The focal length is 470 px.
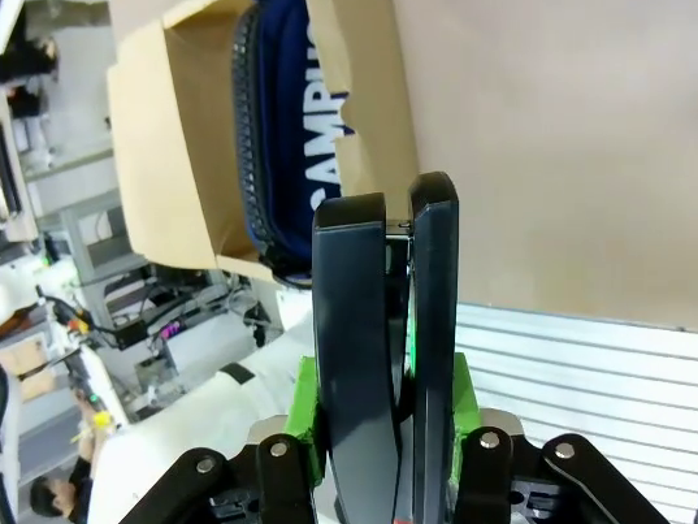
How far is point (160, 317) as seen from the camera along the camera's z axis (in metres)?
2.05

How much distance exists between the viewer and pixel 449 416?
11.9 cm

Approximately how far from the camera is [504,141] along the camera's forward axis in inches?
11.83

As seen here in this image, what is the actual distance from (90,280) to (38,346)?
988 millimetres

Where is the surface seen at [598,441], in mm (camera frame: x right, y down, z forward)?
(293, 211, 477)

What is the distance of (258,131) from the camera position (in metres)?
0.31

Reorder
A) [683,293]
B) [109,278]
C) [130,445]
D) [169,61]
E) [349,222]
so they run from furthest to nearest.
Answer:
[109,278] → [130,445] → [169,61] → [683,293] → [349,222]

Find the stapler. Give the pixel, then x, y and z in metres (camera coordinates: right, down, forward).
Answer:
(382,324), at (0.008, 0.015, 0.112)

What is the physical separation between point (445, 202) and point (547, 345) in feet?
1.46

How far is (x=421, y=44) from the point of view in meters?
0.31

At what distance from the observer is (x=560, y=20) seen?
0.798ft

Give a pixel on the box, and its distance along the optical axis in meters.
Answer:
(359, 52), 0.287 meters

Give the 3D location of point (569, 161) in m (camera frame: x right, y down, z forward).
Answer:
(0.140, -0.064, 0.275)

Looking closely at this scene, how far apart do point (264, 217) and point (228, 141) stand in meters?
0.15

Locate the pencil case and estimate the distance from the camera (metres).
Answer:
(281, 129), 0.323 metres

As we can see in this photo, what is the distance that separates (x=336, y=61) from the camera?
0.28m

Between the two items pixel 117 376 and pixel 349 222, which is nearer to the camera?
pixel 349 222

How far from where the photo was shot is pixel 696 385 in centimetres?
37.7

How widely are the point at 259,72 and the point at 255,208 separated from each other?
0.312 feet

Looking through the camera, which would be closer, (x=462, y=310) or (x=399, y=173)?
(x=399, y=173)
